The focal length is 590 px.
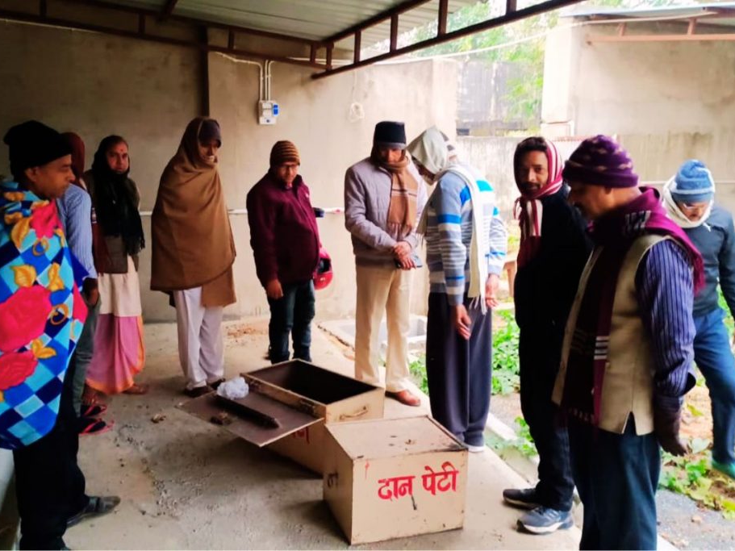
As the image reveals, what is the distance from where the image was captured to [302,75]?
229 inches

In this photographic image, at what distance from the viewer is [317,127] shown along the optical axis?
596 cm

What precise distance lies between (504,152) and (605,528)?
1017cm

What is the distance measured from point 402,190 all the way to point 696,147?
6.65 metres

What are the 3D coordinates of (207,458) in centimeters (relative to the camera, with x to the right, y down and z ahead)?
(-84, 96, 307)

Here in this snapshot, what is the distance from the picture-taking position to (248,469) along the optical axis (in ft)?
9.74

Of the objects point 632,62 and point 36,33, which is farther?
point 632,62

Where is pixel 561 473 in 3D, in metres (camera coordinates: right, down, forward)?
(0.83, 0.84, 2.54)

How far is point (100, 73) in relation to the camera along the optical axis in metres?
5.06

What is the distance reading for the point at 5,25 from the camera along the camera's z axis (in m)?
4.70

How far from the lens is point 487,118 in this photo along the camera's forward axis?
15766mm

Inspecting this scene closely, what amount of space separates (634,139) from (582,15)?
5.98 ft

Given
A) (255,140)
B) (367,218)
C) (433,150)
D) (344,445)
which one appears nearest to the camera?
(344,445)

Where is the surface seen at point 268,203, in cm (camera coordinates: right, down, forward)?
(-63, -45, 372)

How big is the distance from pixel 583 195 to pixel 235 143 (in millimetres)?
4335

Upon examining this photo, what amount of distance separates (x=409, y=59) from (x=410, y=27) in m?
1.40

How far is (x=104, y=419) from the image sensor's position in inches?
137

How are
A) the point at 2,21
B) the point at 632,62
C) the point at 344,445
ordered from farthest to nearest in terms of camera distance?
the point at 632,62, the point at 2,21, the point at 344,445

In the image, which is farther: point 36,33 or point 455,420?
point 36,33

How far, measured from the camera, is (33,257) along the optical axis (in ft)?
5.97

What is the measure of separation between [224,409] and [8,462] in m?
1.05

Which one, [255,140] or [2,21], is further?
[255,140]

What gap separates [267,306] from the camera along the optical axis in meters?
5.97
